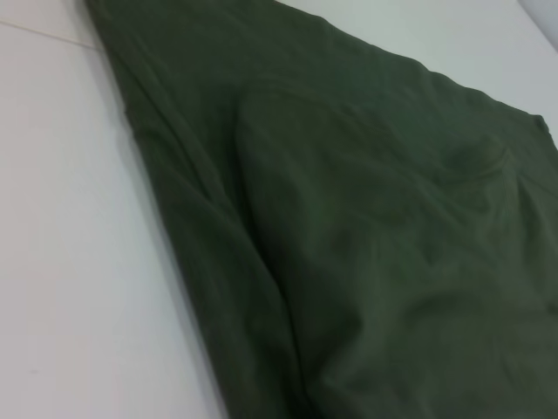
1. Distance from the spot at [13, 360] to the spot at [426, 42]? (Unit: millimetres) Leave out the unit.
523
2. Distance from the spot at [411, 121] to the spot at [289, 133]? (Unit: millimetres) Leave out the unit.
147
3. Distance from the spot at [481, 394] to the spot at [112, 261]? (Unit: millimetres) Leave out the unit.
201
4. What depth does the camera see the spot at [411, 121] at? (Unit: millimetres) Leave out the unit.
436
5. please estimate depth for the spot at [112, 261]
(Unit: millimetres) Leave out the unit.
215
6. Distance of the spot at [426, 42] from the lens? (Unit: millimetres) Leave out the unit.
572
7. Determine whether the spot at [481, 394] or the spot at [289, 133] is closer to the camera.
spot at [481, 394]
